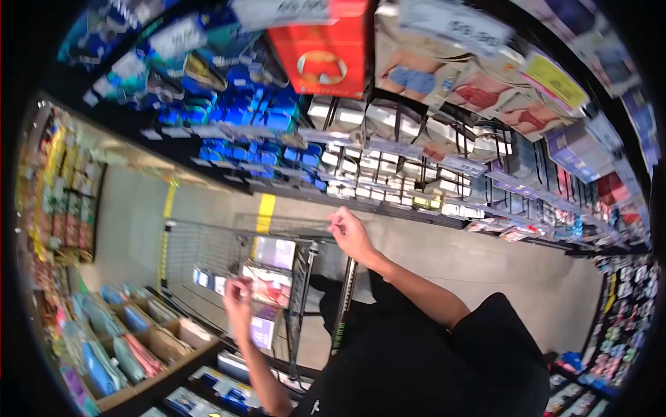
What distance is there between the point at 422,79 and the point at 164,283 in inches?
46.86

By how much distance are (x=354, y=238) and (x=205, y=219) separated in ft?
4.992

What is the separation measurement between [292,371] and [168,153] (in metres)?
1.209

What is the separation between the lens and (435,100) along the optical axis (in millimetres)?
325

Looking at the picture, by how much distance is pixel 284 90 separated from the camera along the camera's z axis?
0.453m

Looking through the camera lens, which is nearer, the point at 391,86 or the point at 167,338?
the point at 391,86

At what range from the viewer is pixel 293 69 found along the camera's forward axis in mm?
296

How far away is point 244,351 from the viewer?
35.7 centimetres

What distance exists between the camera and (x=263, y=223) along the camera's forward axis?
1430 mm

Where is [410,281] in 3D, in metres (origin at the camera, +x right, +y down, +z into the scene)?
(0.135, 0.135, 0.387)

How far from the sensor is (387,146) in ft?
1.296

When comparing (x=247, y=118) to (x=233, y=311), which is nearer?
(x=233, y=311)

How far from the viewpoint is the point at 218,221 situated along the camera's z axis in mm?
1407

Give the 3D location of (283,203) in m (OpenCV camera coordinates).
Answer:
(-0.387, -0.062, 1.413)

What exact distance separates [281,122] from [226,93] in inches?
9.38

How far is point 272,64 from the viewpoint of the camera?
0.958ft

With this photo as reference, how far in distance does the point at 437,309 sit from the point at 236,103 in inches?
27.17

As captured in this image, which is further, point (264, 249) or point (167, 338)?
point (167, 338)

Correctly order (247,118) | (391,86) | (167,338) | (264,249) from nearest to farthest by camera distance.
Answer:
(391,86) → (247,118) → (264,249) → (167,338)

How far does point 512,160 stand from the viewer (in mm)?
431

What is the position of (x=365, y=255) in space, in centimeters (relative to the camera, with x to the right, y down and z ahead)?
(4.6, 8.0, 39.7)

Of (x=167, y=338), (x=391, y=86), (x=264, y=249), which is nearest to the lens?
(x=391, y=86)

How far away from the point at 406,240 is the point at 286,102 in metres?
1.137
